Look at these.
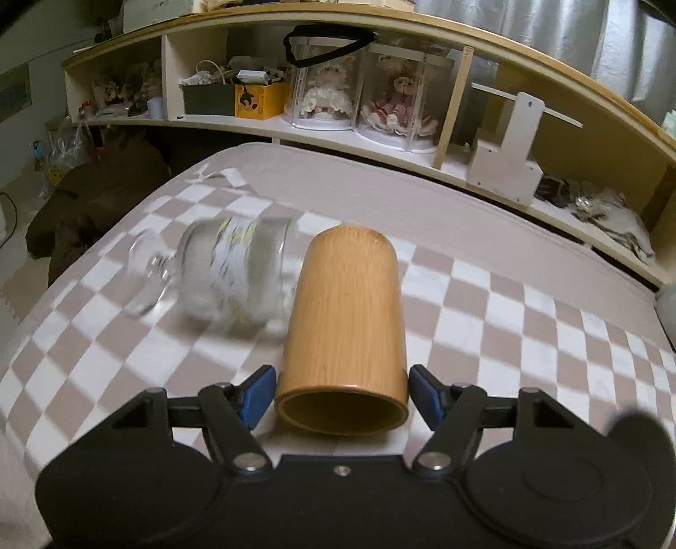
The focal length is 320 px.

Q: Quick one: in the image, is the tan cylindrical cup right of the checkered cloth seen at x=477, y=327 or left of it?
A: Left.
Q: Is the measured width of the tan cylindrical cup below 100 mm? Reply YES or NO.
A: YES.
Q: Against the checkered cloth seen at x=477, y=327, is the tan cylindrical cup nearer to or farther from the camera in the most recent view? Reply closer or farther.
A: Closer.
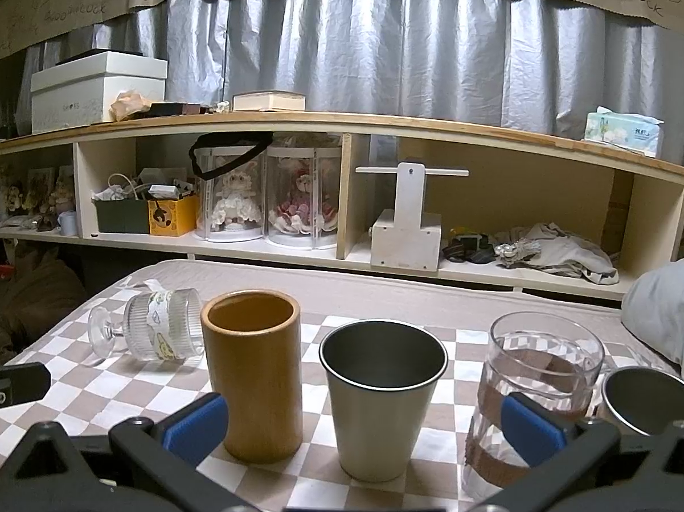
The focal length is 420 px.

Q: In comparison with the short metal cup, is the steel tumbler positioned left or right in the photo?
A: Left.
